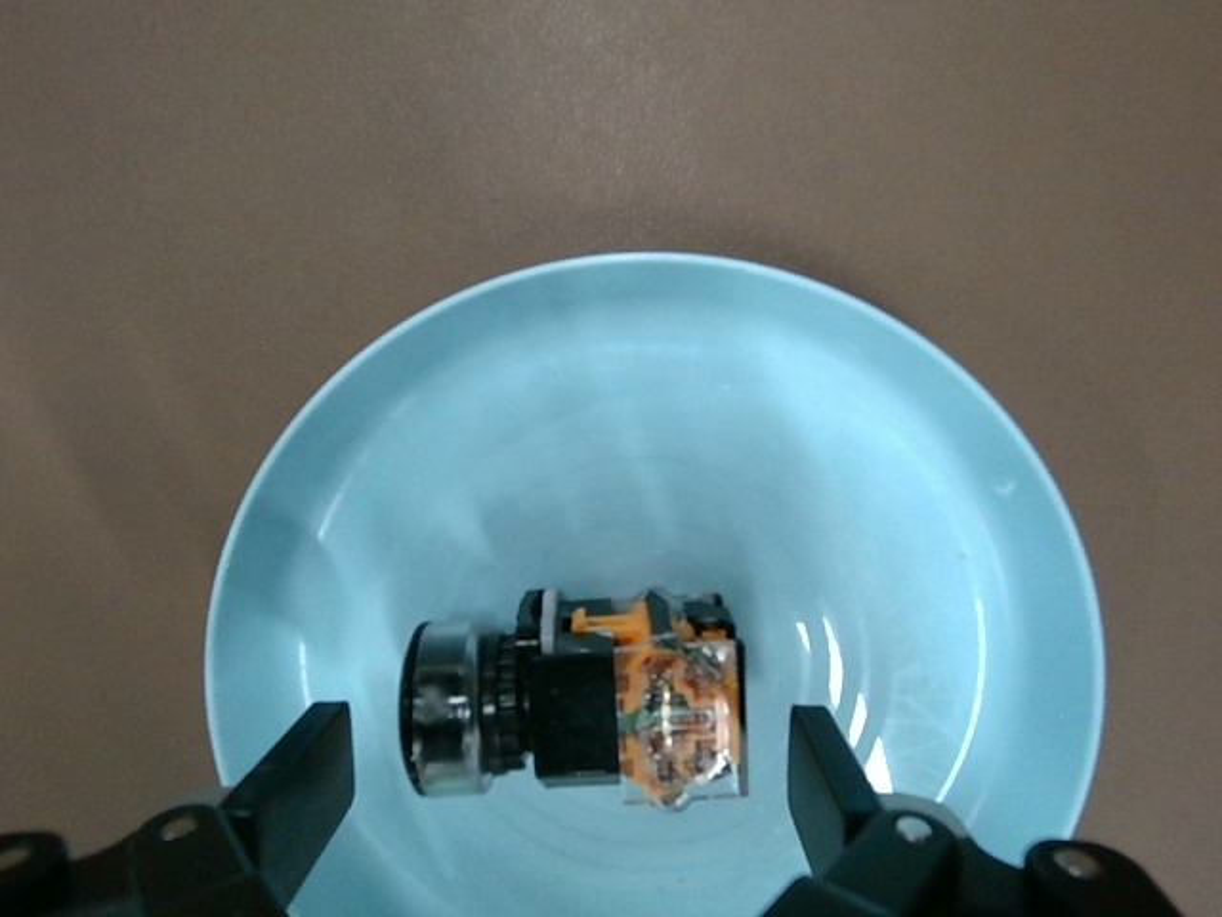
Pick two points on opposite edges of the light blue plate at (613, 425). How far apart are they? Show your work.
Real size ≈ 17.7 cm
Edges: (216, 585), (1091, 585)
Size in the image = 1091 − 216 = 875 px
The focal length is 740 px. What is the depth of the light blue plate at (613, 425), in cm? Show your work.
Distance from the camera = focal length × real size / size in the image = 740 × 17.7 / 875 = 15.0 cm
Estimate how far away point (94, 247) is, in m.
0.161
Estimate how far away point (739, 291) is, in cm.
14.6
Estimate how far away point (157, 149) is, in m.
0.157
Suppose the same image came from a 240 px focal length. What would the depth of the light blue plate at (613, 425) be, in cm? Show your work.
Distance from the camera = focal length × real size / size in the image = 240 × 17.7 / 875 = 4.9 cm
